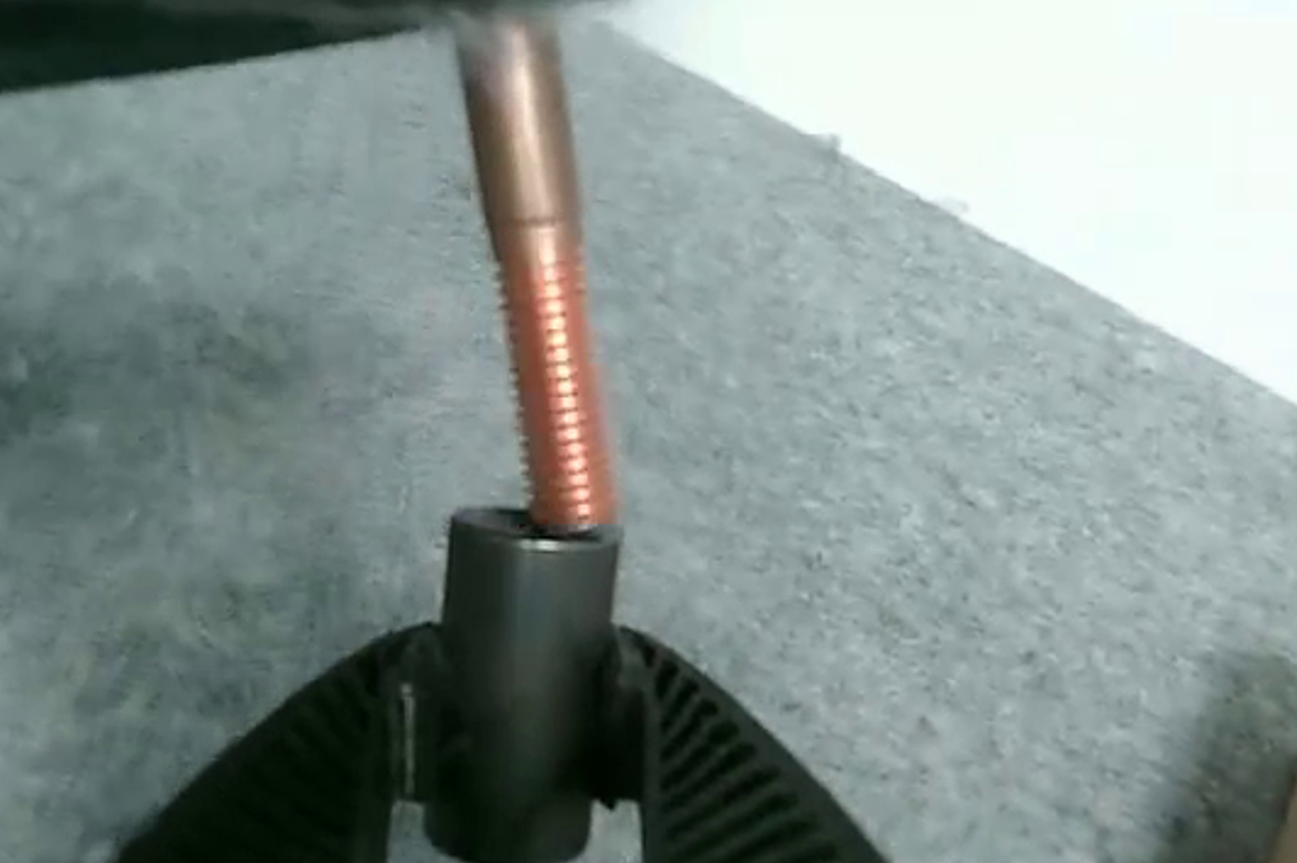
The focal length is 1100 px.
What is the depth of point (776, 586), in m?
0.290
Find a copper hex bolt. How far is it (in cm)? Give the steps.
Position in the image: (513, 79)
Endpoints: (505, 22), (577, 529)
Apparent size = √((577 − 505)² + (529 − 22)²) = 512 px
Physical size ≈ 5.4 cm
Distance from the camera = focal length × physical size ÷ apparent size = 1100 × 5.4 ÷ 512 = 11.6 cm
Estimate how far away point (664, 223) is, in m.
0.419
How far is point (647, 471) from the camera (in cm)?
31.2
